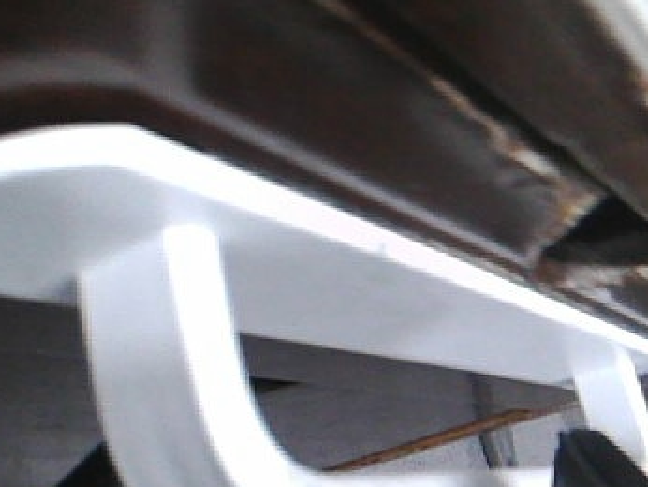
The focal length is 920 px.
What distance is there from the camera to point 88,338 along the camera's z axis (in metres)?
0.093

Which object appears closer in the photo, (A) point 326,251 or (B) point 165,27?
(B) point 165,27

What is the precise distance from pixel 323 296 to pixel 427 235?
0.053ft

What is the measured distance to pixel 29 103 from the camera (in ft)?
0.245

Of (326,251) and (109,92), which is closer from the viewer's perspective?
(109,92)

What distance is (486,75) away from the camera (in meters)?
0.085

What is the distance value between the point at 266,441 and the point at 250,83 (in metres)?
0.035

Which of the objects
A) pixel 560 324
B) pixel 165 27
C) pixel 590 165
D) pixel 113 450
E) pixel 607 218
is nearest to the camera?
pixel 165 27

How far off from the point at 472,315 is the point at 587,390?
8.1cm

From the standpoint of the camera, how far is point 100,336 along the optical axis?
92 millimetres

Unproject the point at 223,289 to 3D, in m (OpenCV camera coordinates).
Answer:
(-0.010, 0.005, 0.093)

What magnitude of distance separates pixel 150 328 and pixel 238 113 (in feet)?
0.074

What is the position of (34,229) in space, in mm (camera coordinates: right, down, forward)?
(-26, -1, 85)

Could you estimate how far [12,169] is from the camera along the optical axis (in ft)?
0.250

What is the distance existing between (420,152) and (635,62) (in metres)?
0.024

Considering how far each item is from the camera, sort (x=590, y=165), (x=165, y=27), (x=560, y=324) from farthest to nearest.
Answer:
(x=560, y=324) > (x=590, y=165) > (x=165, y=27)

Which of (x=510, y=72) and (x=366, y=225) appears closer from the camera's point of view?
(x=510, y=72)

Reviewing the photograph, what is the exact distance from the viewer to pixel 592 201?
0.124 m

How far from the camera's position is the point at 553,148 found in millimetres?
105

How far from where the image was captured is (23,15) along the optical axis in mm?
65

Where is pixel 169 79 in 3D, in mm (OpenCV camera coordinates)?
(-12, -13, 75)

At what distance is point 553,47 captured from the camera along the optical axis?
83 mm
